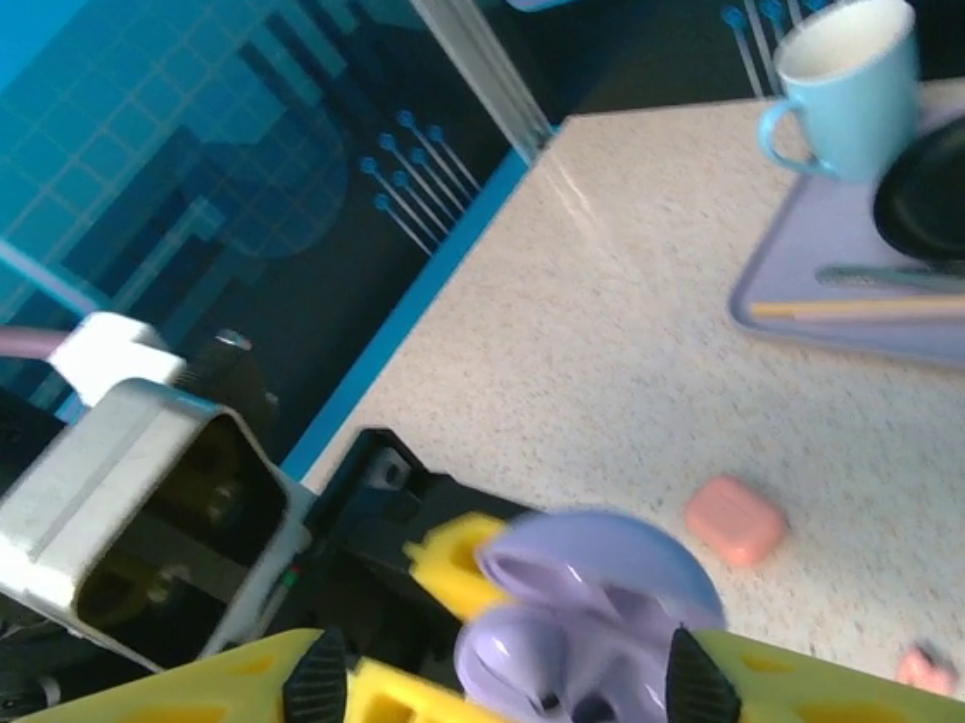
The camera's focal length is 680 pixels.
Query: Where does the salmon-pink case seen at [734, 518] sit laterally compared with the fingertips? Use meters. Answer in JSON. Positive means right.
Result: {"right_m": 0.141}
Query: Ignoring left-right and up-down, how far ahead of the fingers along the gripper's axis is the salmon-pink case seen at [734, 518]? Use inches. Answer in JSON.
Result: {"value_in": 10.5}
